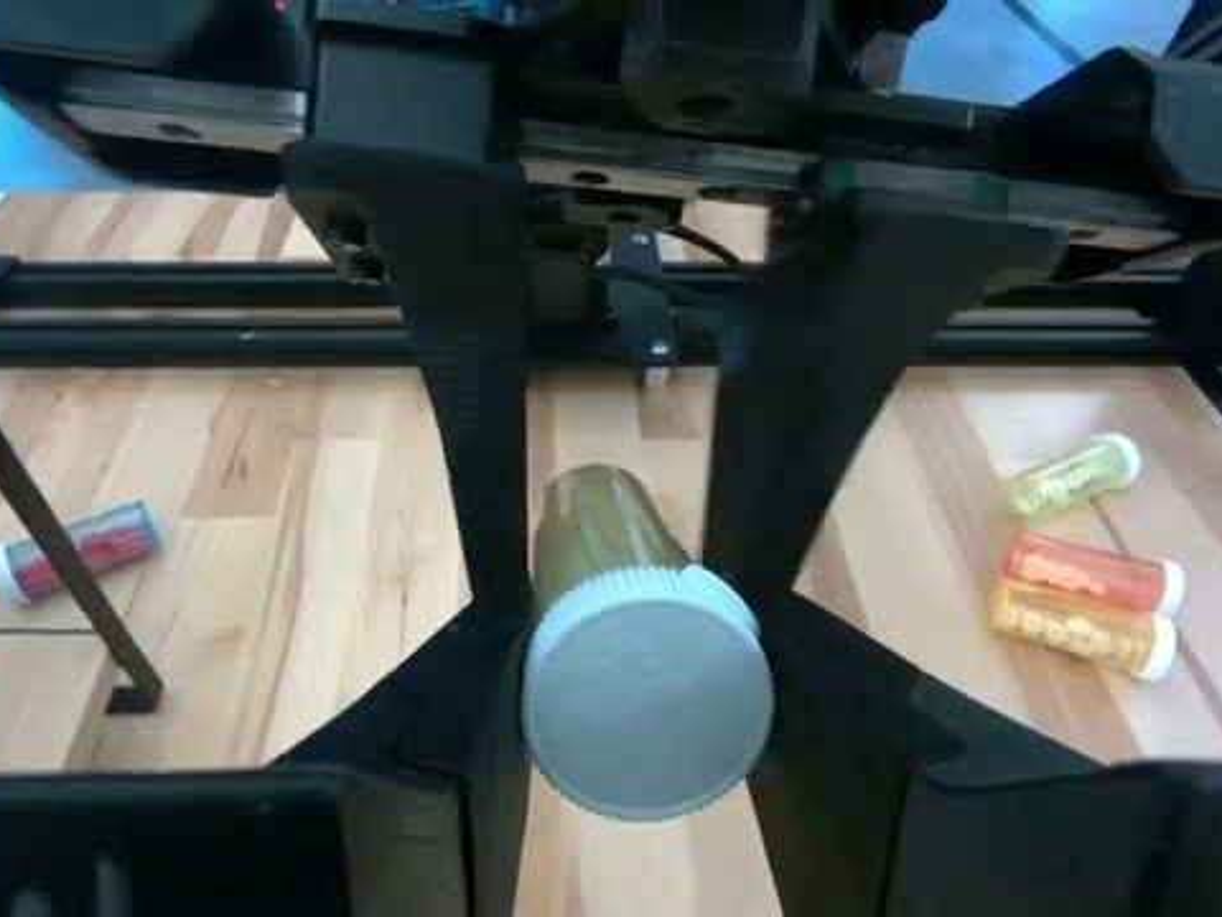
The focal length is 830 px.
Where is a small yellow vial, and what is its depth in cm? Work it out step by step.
Position in the image: (1095, 469)
Opposite edges: (1007, 503), (1136, 450)
Size in the image = sqrt((1136 - 1007)**2 + (503 - 450)**2) = 139 px
Actual size ~ 6.3 cm
Depth = focal length * actual size / size in the image = 830 * 6.3 / 139 = 37.6 cm
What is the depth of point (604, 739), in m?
0.083
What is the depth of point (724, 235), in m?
0.549
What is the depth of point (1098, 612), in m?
0.339
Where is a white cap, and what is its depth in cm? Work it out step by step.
Position in the image: (650, 676)
Opposite edges: (647, 569), (647, 818)
Size in the image = 818 - 569 = 249 px
Actual size ~ 2.6 cm
Depth = focal length * actual size / size in the image = 830 * 2.6 / 249 = 8.7 cm
